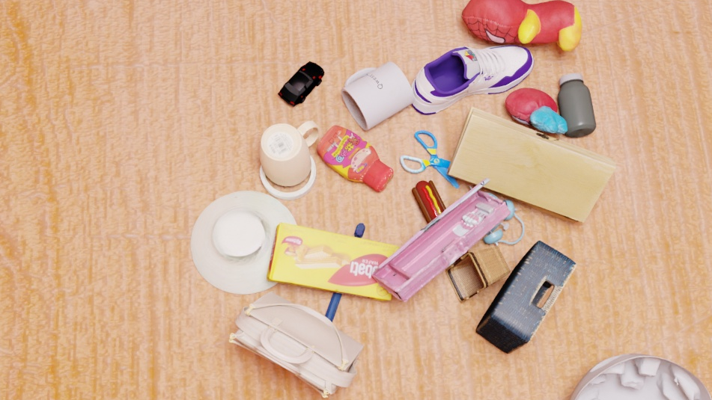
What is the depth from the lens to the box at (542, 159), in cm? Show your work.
Edges: (459, 138), (603, 191)
Real size parallel to the image plane ≈ 26.1 cm
Apparent size = √((603 − 459)² + (191 − 138)²) = 153 px
Focal length ≈ 690 px
Depth = focal length × real size / apparent size = 690 × 26.1 / 153 = 117.7 cm
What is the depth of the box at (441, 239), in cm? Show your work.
Edges: (386, 288), (497, 197)
Real size parallel to the image plane ≈ 22.8 cm
Apparent size = √((497 − 386)² + (288 − 197)²) = 144 px
Depth = focal length × real size / apparent size = 690 × 22.8 / 144 = 109.2 cm
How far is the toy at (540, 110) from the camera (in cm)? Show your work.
Edges: (506, 98), (567, 126)
Real size parallel to the image plane ≈ 12.0 cm
Apparent size = √((567 − 506)² + (126 − 98)²) = 67 px
Depth = focal length × real size / apparent size = 690 × 12.0 / 67 = 123.6 cm
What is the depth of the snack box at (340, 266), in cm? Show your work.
Edges: (268, 273), (391, 295)
Real size parallel to the image plane ≈ 20.2 cm
Apparent size = √((391 − 268)² + (295 − 273)²) = 125 px
Depth = focal length × real size / apparent size = 690 × 20.2 / 125 = 111.5 cm
